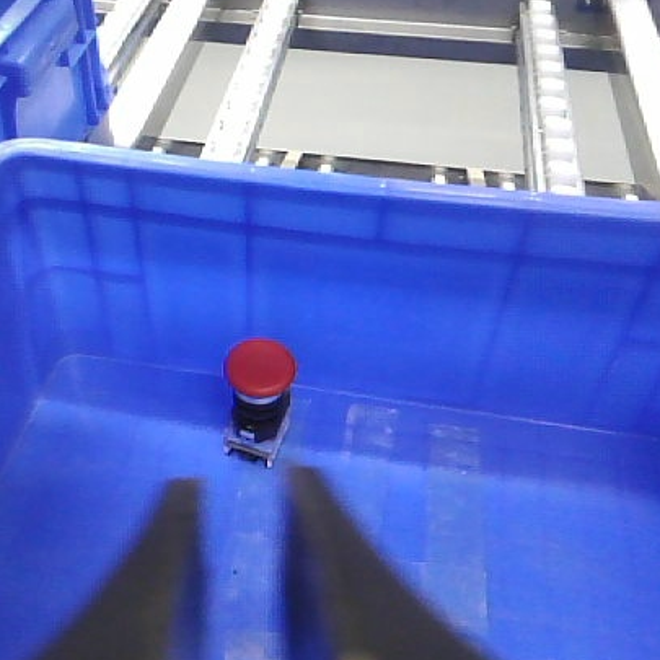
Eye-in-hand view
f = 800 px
Please report the distance between the fingertips and the red button. In centimeters, please. Reply in plain English. Answer: About 31.3 centimetres straight-line.
Please report the distance between the fingertips and the blue bin at (523, 391). In centimeters, please. Reply in plain English. Answer: About 39.5 centimetres straight-line.
